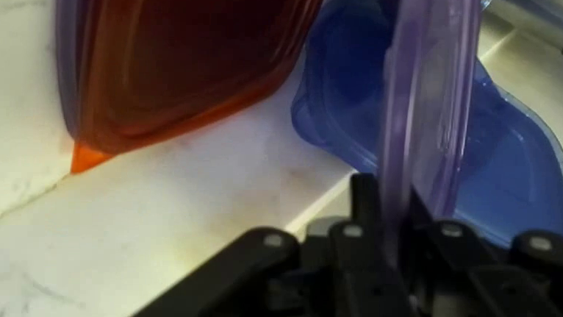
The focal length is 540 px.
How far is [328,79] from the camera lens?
1.184 ft

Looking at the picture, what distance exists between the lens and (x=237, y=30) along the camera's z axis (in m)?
0.307

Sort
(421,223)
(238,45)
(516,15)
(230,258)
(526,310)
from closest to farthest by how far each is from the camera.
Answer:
1. (526,310)
2. (230,258)
3. (421,223)
4. (238,45)
5. (516,15)

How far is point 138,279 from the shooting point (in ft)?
0.927

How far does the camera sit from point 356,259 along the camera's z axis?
0.112 metres

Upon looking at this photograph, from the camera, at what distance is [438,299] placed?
12.8 cm

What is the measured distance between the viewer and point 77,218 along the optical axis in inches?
11.40

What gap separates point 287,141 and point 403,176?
0.762 feet

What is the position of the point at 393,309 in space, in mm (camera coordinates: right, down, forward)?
(19, 26, 93)

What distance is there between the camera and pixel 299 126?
373 mm

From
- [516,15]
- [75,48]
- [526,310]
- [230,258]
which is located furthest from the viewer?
[516,15]

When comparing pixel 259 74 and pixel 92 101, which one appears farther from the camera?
pixel 259 74

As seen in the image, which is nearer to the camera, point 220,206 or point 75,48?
point 75,48

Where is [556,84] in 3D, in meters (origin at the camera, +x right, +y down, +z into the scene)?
(0.284, -0.076, 0.557)

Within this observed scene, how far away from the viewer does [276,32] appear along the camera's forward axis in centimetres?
33.9

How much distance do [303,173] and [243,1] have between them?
4.86 inches

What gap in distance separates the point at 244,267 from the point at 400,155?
5.6 cm

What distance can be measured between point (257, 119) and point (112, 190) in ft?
0.376

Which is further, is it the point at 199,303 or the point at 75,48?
the point at 75,48

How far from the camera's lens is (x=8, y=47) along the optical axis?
0.717 ft

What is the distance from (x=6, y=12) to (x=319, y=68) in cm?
20.5

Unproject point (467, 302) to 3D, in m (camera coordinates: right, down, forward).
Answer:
(0.037, 0.029, 0.108)

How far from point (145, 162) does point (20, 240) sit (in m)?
0.082
